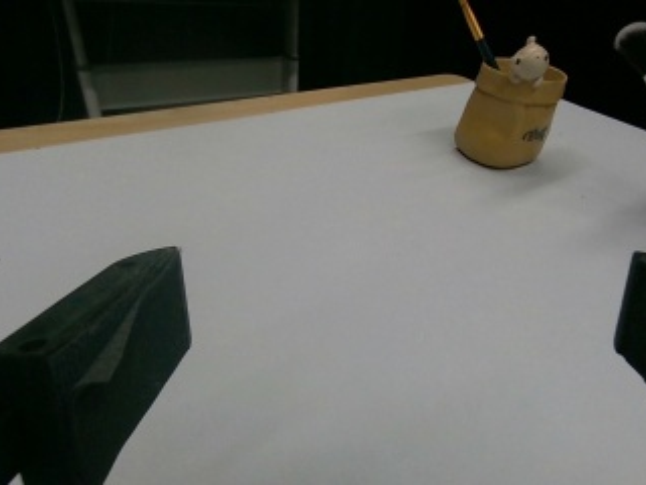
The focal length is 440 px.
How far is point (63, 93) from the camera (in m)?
1.435
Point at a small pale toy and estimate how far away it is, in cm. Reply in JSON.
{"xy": [531, 61], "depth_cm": 32.8}
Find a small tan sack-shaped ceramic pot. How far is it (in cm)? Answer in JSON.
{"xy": [507, 116], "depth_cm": 36.1}
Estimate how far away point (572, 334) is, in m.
0.234
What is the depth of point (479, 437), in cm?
18.0
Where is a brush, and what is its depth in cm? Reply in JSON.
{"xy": [638, 43], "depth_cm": 30.0}
